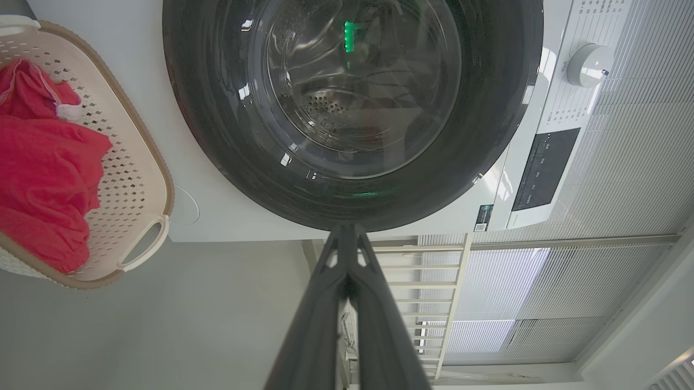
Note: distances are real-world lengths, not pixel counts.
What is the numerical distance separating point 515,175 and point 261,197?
1.387 feet

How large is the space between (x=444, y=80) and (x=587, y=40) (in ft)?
0.596

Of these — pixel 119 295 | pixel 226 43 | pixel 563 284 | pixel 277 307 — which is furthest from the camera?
pixel 563 284

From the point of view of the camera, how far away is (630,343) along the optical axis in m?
1.733

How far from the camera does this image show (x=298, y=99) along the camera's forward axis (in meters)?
0.427

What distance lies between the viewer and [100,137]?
0.347 m

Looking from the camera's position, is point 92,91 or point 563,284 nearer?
point 92,91

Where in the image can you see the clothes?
(43, 162)

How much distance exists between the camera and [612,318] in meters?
1.778

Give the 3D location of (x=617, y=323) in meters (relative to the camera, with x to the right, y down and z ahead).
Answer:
(1.887, 0.946, 1.751)

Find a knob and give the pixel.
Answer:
(589, 65)

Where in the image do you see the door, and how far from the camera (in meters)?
[352,109], 0.428 meters

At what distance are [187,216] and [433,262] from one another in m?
1.357

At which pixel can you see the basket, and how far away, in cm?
(135, 179), 42.0 cm

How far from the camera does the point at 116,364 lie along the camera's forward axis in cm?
44.3

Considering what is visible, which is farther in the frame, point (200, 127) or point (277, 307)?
point (277, 307)

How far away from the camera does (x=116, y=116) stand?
1.219ft

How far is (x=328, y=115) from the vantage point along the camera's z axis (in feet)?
1.427

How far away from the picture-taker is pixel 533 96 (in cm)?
36.6

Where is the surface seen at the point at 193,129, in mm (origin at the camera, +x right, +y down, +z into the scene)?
(-222, -85, 378)

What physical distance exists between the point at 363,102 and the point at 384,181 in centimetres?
13.1
